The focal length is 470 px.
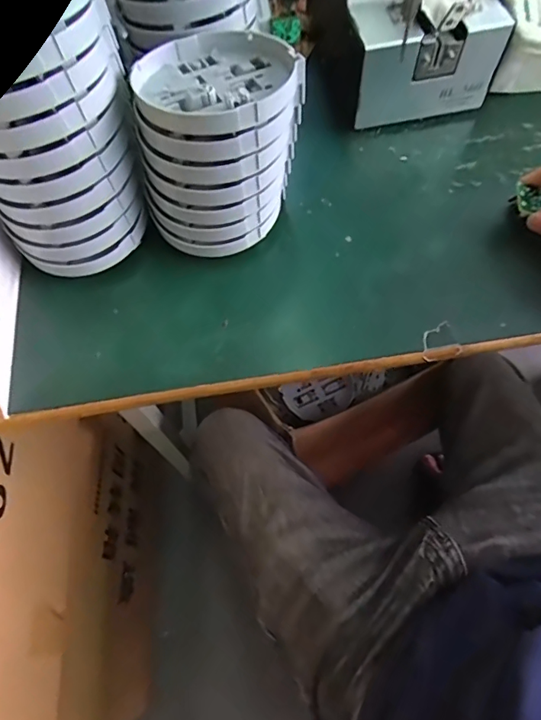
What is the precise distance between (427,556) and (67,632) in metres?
0.393

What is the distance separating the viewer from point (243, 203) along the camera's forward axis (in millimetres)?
329

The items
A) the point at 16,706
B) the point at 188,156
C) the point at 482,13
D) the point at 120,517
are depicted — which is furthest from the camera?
the point at 120,517

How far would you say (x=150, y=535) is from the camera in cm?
99.2

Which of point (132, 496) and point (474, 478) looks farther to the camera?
point (132, 496)

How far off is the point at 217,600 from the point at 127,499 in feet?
1.106

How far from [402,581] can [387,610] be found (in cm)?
2.9

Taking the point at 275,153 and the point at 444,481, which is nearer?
the point at 275,153

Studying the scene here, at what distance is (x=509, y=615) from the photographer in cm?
38.6

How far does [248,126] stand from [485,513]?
0.433m

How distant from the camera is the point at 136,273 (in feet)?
1.205

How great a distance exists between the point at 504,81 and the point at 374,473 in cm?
72.0

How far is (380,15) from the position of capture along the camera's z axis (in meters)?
0.372

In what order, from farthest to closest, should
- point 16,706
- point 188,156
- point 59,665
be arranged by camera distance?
1. point 59,665
2. point 16,706
3. point 188,156

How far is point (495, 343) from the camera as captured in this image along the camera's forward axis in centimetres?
34.1

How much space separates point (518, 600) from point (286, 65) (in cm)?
45.6

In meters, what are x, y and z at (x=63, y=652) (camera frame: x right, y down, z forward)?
(-0.221, 0.313, 0.502)

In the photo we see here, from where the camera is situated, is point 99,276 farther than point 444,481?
No

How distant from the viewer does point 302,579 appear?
46.2cm

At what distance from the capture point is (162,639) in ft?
3.057

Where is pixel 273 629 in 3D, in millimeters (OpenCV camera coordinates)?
(3, 274, 478)

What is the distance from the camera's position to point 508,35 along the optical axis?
0.371 m

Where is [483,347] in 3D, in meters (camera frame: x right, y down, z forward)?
(0.155, -0.009, 0.341)
